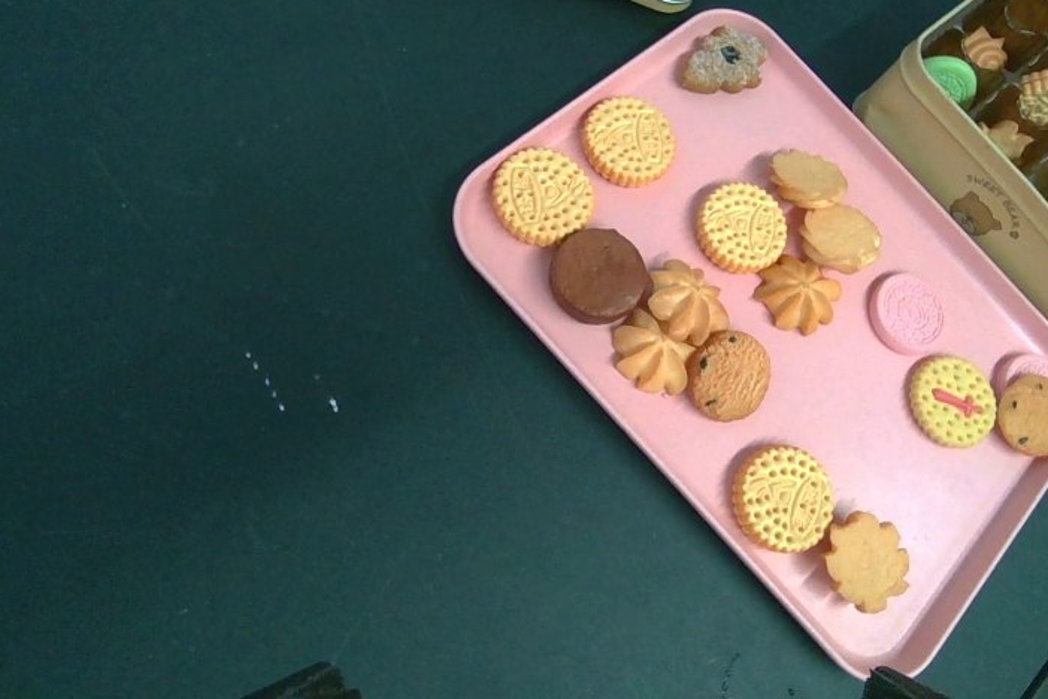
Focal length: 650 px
The brown cookie located at (727, 366) is approximately 4.2 centimeters in width.
distance from the pink tray located at (956, 496) to the brown cookie located at (727, 366) is roughly 14.0 centimeters
The pink tray has a depth from the camera of 32.5 centimeters.
